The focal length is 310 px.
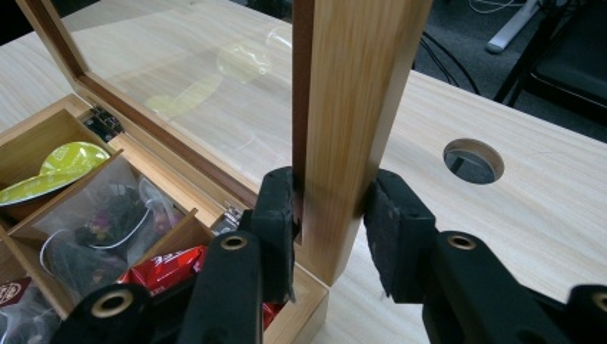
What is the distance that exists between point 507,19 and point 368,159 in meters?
1.93

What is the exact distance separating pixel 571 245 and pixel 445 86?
0.598ft

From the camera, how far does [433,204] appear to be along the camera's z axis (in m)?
0.25

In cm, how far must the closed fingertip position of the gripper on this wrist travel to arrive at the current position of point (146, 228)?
11.8

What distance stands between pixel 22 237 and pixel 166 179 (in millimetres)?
77

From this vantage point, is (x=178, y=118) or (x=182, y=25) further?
(x=182, y=25)

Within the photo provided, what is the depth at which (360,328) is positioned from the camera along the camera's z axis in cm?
19.6

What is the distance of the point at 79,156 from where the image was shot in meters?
0.22

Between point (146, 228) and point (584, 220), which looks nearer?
point (146, 228)

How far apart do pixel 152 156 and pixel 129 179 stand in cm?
1.9

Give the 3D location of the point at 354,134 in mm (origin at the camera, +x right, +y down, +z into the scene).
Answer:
(12, -9, 73)

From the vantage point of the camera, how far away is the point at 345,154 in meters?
0.08

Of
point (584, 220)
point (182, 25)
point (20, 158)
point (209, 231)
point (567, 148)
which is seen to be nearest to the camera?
point (209, 231)

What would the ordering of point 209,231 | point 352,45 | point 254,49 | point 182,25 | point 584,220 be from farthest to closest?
1. point 182,25
2. point 254,49
3. point 584,220
4. point 209,231
5. point 352,45

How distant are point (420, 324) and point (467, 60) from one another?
1.46m

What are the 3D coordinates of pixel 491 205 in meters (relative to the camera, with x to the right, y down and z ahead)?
(0.149, 0.026, 0.243)

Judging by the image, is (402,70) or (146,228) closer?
(402,70)

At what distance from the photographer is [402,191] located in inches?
3.32

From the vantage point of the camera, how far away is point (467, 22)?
1533 mm

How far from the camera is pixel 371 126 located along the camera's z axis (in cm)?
7.0

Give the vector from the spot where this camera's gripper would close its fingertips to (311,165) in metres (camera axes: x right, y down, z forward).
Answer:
(-0.006, -0.010, -0.025)

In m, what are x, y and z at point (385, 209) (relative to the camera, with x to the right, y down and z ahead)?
(0.022, 0.010, 0.082)

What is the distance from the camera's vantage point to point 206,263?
0.203 feet

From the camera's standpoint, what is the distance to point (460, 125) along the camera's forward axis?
29.3 cm

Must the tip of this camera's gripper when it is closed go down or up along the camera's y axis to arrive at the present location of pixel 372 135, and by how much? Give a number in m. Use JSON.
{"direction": "up", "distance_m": 0.017}

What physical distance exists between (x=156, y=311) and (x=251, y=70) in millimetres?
325

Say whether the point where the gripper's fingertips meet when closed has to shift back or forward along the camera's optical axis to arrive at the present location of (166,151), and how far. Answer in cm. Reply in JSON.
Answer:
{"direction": "forward", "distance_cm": 6.3}
